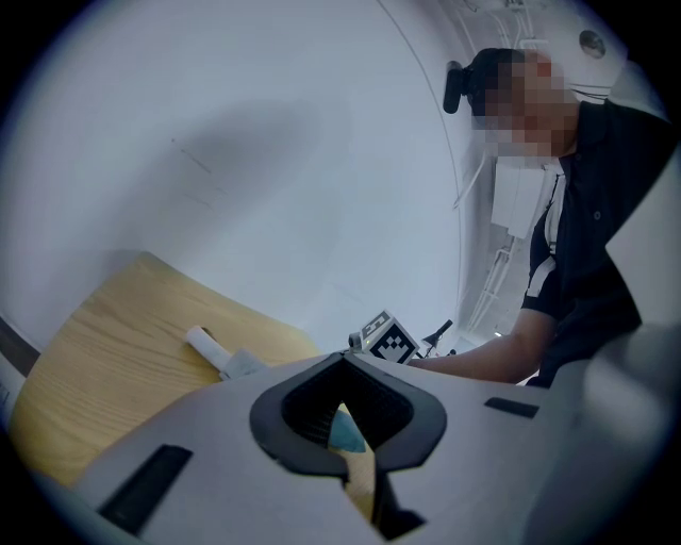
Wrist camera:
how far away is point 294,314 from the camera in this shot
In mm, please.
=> 592
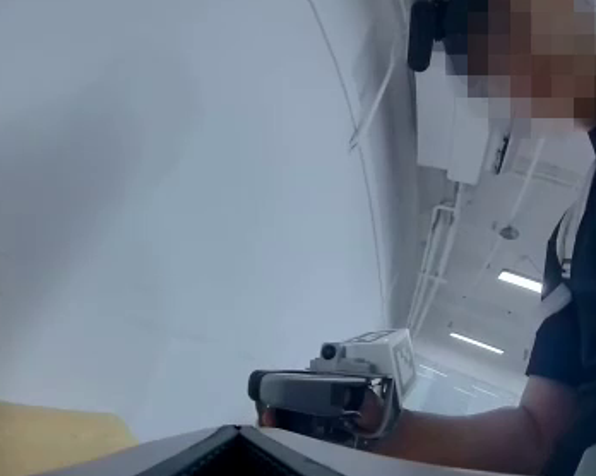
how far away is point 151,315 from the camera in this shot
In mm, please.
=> 488
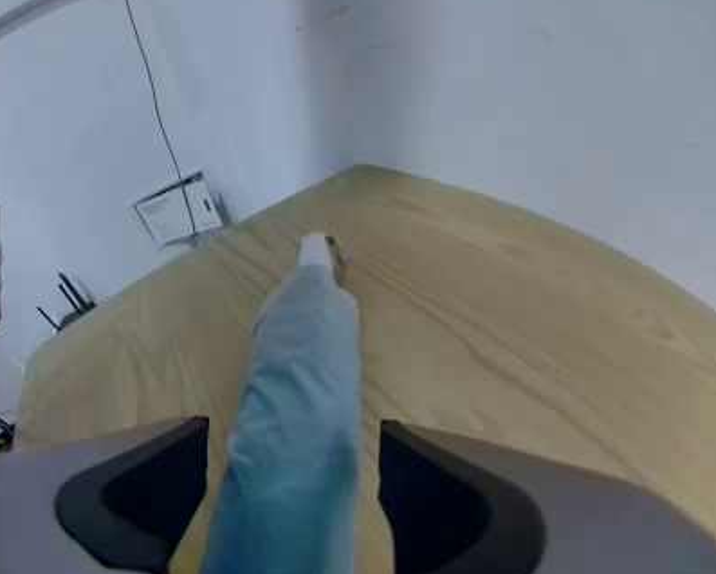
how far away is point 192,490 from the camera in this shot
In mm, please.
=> 65
